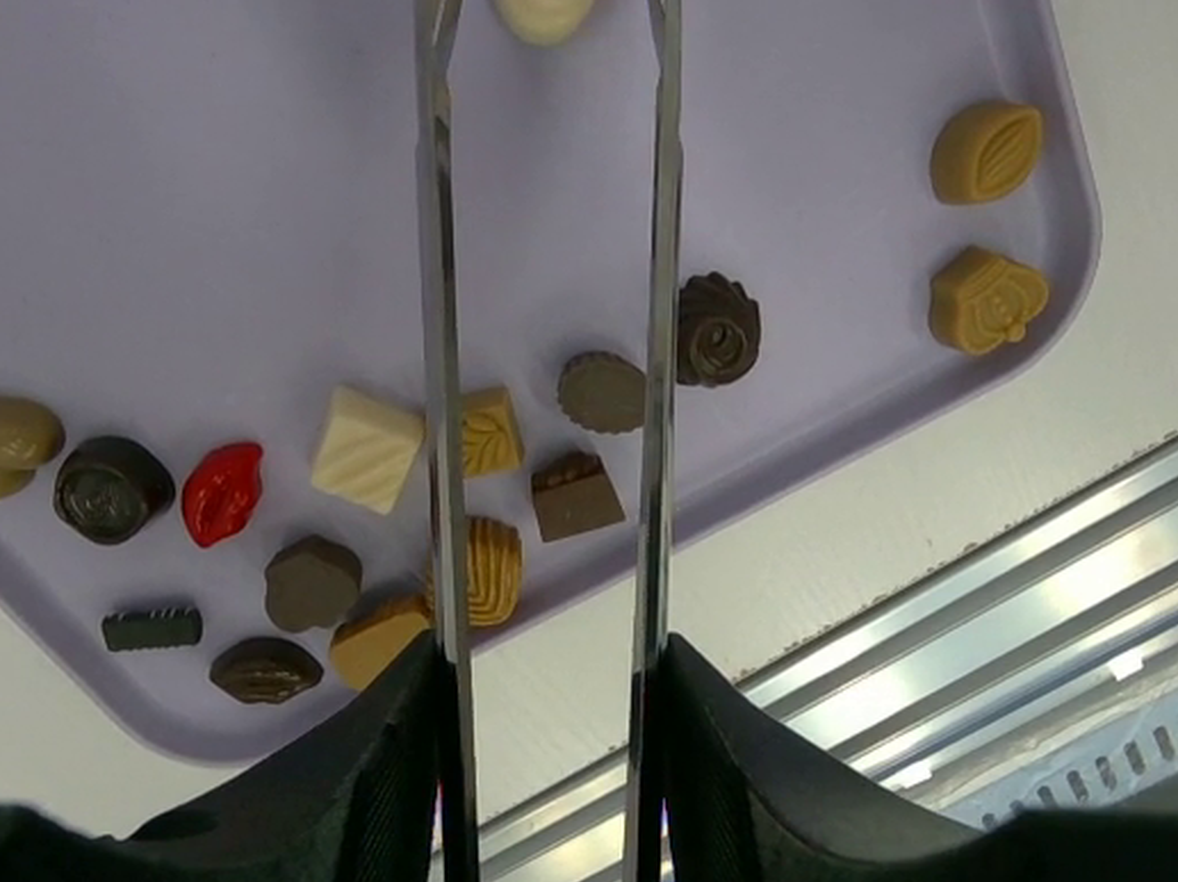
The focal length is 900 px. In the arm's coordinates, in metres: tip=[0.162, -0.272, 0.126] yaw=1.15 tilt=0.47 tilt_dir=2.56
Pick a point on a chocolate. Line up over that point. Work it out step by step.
Chocolate: at (716, 313)
Where the gripper would land: (523, 457)
Offset right in the image ≈ 0.049 m
Offset up in the image ≈ 0.040 m
Image right, in the arm's axes = (cos(yaw), sin(yaw)) = (cos(1.15), sin(1.15)) = (0.408, 0.913)
Image up, in the arm's axes = (-sin(yaw), cos(yaw)) = (-0.913, 0.408)
Move = offset right × image right + offset up × image up = 0.049 × (0.408, 0.913) + 0.040 × (-0.913, 0.408) = (-0.017, 0.061) m
New position = tip + move = (0.162, -0.272) + (-0.017, 0.061) = (0.145, -0.211) m
Length of the move = √((-0.017)² + 0.061²) = 0.063 m
Already lined up (within 0.02 m)? 0.063 ≥ 0.02, so no
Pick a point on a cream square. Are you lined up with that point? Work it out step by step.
Cream square: at (372, 441)
Where the gripper would land: (523, 457)
Offset right in the image ≈ -0.039 m
Offset up in the image ≈ 0.009 m
Image right, in the arm's axes = (cos(yaw), sin(yaw)) = (cos(1.15), sin(1.15)) = (0.408, 0.913)
Image up, in the arm's axes = (-sin(yaw), cos(yaw)) = (-0.913, 0.408)
Move = offset right × image right + offset up × image up = -0.039 × (0.408, 0.913) + 0.009 × (-0.913, 0.408) = (-0.024, -0.032) m
New position = tip + move = (0.162, -0.272) + (-0.024, -0.032) = (0.138, -0.304) m
Length of the move = √((-0.024)² + (-0.032)²) = 0.040 m
Lined up (within 0.02 m)? 0.040 ≥ 0.02, so no
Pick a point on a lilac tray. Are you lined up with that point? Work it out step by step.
Lilac tray: at (128, 213)
Where the gripper would land: (523, 457)
Offset right in the image ≈ -0.094 m
Offset up in the image ≈ 0.064 m
Image right, in the arm's axes = (cos(yaw), sin(yaw)) = (cos(1.15), sin(1.15)) = (0.408, 0.913)
Image up, in the arm's axes = (-sin(yaw), cos(yaw)) = (-0.913, 0.408)
Move = offset right × image right + offset up × image up = -0.094 × (0.408, 0.913) + 0.064 × (-0.913, 0.408) = (-0.097, -0.060) m
New position = tip + move = (0.162, -0.272) + (-0.097, -0.060) = (0.065, -0.332) m
Length of the move = √((-0.097)² + (-0.060)²) = 0.114 m
Lined up (within 0.02 m)? 0.114 ≥ 0.02, so no
